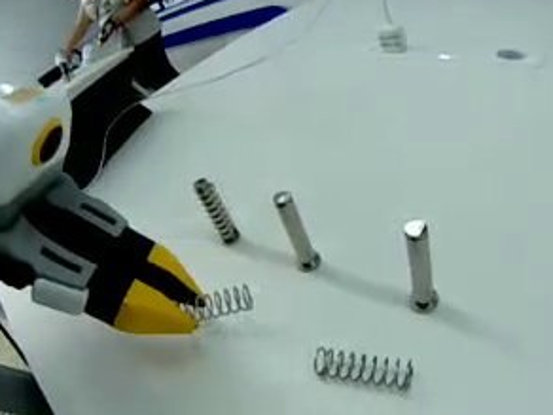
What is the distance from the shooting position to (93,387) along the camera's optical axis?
0.797 feet

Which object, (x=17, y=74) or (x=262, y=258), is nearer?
(x=262, y=258)

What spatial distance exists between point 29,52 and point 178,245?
14.839 feet

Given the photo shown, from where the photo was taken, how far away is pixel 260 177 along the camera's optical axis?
15.01 inches

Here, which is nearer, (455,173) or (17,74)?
(455,173)

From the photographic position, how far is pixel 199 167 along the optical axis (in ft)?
1.463

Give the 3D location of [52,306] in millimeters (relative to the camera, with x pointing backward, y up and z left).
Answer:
(-186, -51, 121)

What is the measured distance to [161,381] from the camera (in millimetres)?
230

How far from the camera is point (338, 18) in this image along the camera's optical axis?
819 mm

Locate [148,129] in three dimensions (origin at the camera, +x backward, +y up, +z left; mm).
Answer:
(-637, 133, 212)

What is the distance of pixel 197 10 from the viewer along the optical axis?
10.354 feet

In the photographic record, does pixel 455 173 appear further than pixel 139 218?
No

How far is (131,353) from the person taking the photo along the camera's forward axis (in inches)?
10.17

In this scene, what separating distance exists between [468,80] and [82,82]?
2007mm

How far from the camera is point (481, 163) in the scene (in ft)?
0.941

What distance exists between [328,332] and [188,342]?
0.095 m

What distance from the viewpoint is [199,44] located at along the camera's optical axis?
3.467 meters

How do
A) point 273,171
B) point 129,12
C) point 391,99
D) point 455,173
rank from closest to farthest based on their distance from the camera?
1. point 455,173
2. point 273,171
3. point 391,99
4. point 129,12

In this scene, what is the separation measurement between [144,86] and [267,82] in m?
2.095

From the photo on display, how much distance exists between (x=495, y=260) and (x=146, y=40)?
2531 mm

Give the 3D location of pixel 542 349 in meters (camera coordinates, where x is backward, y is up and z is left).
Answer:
(-0.161, -0.068, -0.137)

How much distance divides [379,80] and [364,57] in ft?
0.348

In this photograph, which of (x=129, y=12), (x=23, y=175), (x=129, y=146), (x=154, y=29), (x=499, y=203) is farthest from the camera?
(x=154, y=29)
